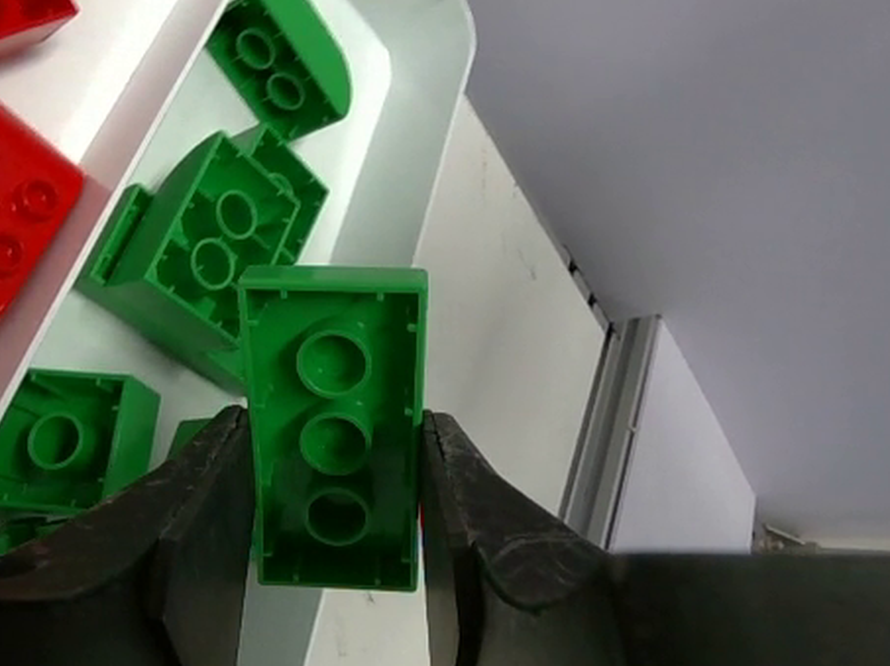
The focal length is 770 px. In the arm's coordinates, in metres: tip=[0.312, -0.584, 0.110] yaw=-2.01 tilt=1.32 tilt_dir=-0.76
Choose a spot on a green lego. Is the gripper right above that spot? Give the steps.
Green lego: pixel (336, 356)
Spot straight below the gripper: (338, 428)
Offset right in the image: about -0.013 m
Offset up in the image: about 0.009 m
Image right, in the arm's axes = (cos(yaw), sin(yaw)) = (cos(-2.01), sin(-2.01)) = (-0.425, -0.905)
Image up, in the arm's axes = (-sin(yaw), cos(yaw)) = (0.905, -0.425)
Move = offset right * image right + offset up * image up = -0.013 * (-0.425, -0.905) + 0.009 * (0.905, -0.425) = (0.014, 0.008) m
New position = tip + move = (0.312, -0.584) + (0.014, 0.008) = (0.326, -0.576) m
Distance to move = sqrt(0.014^2 + 0.008^2) = 0.016 m
Lined up (within 0.02 m)? 0.016 < 0.02, so yes
